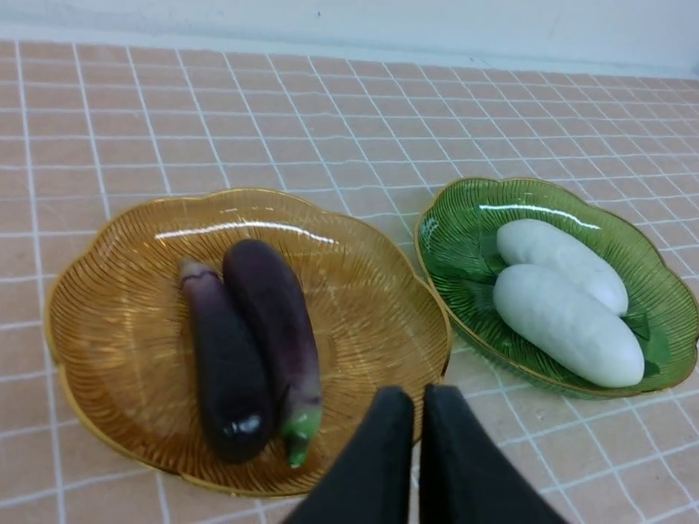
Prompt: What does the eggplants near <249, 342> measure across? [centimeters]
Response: My estimate is 3.8 cm.

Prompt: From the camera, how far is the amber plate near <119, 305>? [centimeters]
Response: 42.9 cm, roughly.

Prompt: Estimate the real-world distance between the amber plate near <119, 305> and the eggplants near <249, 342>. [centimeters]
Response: 9.4 cm or so.

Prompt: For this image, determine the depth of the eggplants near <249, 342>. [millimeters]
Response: Depth: 408 mm.

